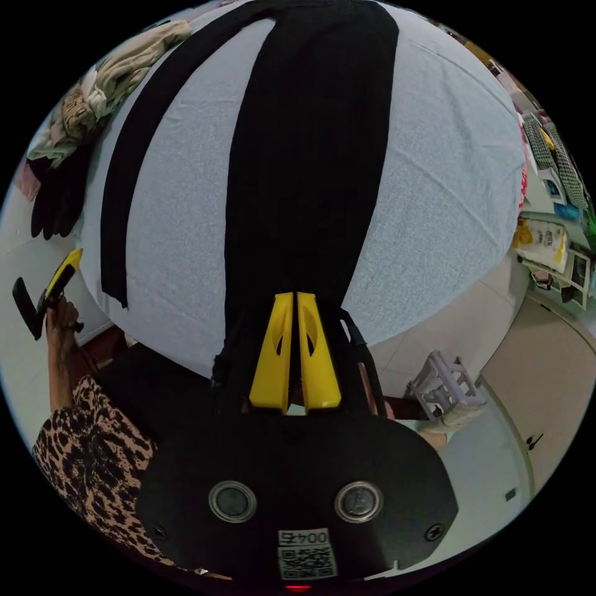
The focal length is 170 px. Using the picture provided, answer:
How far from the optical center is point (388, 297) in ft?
0.800

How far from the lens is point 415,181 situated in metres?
0.175

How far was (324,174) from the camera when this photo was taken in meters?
0.194

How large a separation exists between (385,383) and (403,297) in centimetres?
175.3

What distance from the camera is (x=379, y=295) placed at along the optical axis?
24.5cm

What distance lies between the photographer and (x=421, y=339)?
132.4 cm

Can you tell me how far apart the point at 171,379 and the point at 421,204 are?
0.677 meters

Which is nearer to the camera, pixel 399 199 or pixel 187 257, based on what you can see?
pixel 399 199

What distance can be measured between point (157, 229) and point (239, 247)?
0.196 m

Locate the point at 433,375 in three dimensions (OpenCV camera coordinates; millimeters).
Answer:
(1332, 692, 1330)

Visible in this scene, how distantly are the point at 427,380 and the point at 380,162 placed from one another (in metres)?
1.976

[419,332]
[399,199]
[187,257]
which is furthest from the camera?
[419,332]

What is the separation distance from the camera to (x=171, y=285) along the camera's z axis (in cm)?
30.1

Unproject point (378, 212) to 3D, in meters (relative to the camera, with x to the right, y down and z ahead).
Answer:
(0.108, -0.123, 0.202)

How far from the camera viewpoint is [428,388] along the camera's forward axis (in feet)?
4.563

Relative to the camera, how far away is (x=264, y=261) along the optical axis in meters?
0.253

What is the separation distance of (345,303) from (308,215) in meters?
0.137

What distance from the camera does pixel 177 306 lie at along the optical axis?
31.9 centimetres

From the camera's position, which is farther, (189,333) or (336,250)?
(189,333)

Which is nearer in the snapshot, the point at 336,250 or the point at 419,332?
the point at 336,250

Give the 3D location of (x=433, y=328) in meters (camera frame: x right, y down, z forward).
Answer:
(1.192, 0.205, 1.260)

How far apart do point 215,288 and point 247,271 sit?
73 mm

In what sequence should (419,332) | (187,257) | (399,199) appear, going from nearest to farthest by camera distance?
(399,199), (187,257), (419,332)
